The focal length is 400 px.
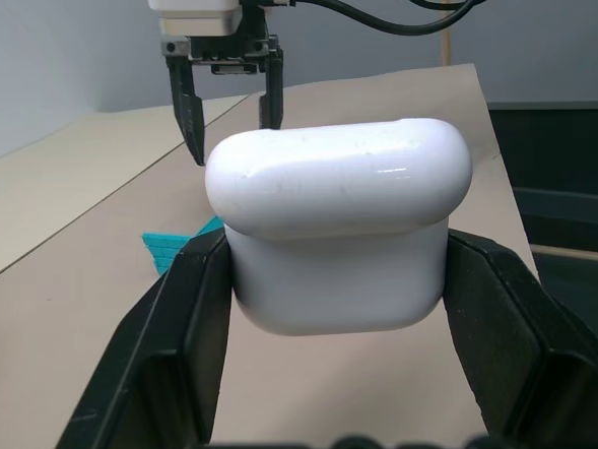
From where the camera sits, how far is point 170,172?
17.08 inches

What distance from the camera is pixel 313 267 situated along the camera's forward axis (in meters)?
0.084

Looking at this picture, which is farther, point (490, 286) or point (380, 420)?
point (380, 420)

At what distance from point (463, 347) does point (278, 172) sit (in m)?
0.052

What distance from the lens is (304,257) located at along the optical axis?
83mm

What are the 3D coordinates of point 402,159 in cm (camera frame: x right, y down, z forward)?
(1.8, -1.1, 7.0)

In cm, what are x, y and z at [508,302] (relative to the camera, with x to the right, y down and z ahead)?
(3.5, 1.3, 6.6)

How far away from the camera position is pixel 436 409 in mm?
137

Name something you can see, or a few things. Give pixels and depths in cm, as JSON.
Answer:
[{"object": "case", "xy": [337, 235], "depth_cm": 7.7}]

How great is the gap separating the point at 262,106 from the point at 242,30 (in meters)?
0.054

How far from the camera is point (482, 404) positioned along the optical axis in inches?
2.90

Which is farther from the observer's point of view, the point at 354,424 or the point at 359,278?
the point at 354,424

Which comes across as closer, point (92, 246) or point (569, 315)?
point (569, 315)

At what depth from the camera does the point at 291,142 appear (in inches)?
2.87

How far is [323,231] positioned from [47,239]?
35.0cm

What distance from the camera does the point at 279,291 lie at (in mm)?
86

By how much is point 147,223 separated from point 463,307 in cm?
29.4

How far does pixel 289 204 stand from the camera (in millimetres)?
71
